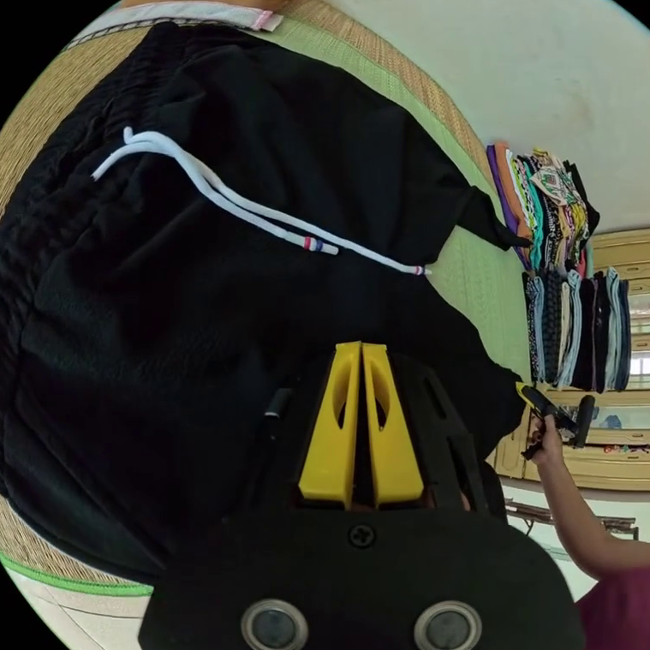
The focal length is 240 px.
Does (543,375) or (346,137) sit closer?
(346,137)

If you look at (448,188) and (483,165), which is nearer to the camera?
(448,188)

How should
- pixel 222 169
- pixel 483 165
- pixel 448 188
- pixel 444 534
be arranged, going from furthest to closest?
pixel 483 165
pixel 448 188
pixel 222 169
pixel 444 534

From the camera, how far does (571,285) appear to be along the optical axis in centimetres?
64.9

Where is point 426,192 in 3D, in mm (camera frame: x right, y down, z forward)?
(159, -225, 346)

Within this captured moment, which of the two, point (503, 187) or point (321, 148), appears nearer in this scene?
point (321, 148)

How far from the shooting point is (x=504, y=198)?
750mm

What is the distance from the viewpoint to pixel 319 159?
0.749 feet

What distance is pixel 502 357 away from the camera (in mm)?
547

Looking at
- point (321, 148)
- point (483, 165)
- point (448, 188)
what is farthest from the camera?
point (483, 165)

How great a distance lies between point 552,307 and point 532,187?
523 millimetres

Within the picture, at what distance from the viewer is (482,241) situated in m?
0.540

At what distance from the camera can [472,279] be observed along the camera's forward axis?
458 mm

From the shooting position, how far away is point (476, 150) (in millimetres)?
690

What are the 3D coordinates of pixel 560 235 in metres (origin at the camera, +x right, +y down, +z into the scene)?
(0.879, -0.389, 0.606)

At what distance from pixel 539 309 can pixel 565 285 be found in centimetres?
16.1

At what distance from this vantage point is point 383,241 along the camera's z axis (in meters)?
0.267

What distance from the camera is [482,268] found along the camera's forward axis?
20.14 inches

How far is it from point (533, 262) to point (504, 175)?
43.6cm

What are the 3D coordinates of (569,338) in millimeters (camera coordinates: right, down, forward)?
(1016, 24, 672)

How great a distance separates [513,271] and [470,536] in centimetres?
103.0

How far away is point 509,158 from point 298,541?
4.376ft

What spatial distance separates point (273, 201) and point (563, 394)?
7.381 feet
